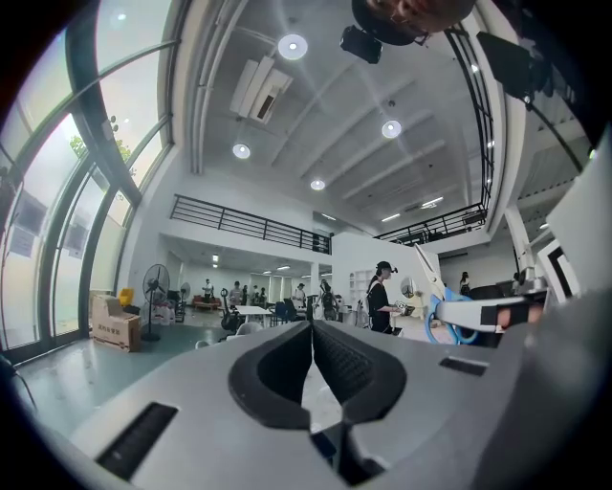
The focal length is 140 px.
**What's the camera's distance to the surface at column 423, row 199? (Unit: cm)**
roughly 607.2 centimetres

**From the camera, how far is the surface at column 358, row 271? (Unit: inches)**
roughly 176.5 inches

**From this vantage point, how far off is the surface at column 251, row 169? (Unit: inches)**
roughly 185.9 inches

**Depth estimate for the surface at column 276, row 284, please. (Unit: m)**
roughly 6.906 metres

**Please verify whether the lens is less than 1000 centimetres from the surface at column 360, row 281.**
yes

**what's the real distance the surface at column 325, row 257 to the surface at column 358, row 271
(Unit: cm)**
roughly 147.9 centimetres

